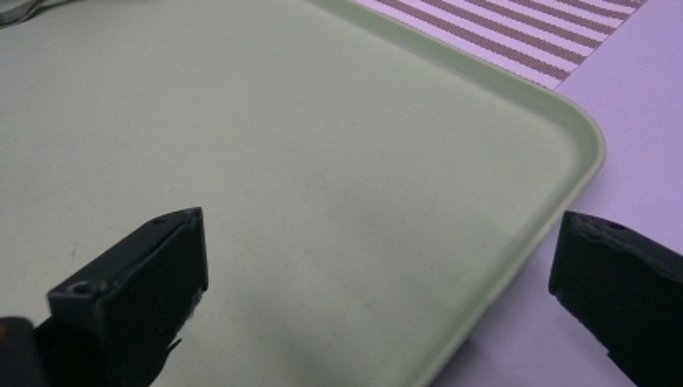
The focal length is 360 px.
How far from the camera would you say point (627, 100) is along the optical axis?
0.192 meters

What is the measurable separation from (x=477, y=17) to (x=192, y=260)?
9.95 inches

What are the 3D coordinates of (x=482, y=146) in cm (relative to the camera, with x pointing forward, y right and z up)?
(16.9, 6.6, 2.2)

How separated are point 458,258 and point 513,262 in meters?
0.019

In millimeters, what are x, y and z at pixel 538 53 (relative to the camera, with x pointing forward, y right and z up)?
(220, 122, 86)

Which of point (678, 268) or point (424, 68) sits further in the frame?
point (424, 68)

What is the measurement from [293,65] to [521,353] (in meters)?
0.183

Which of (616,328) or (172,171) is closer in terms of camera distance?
(616,328)

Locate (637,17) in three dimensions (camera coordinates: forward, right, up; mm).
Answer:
(243, 202, 120)

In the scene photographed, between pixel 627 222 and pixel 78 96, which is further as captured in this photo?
pixel 78 96

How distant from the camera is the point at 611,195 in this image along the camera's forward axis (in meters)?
0.155

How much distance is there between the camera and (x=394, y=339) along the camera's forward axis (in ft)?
0.387

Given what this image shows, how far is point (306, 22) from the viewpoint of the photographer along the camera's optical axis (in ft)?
0.798

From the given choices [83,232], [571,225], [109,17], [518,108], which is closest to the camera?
[571,225]

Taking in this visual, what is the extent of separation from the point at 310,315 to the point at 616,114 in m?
0.185

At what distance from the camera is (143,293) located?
61 millimetres

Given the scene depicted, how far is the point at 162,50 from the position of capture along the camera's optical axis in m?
0.229

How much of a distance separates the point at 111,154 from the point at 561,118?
219 millimetres

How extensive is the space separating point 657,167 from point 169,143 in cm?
23.1

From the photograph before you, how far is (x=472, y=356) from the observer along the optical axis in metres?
0.118

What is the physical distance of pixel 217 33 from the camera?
9.41 inches

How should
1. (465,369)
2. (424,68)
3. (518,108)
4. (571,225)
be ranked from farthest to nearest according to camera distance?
1. (424,68)
2. (518,108)
3. (465,369)
4. (571,225)

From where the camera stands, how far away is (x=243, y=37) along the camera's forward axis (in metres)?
0.235
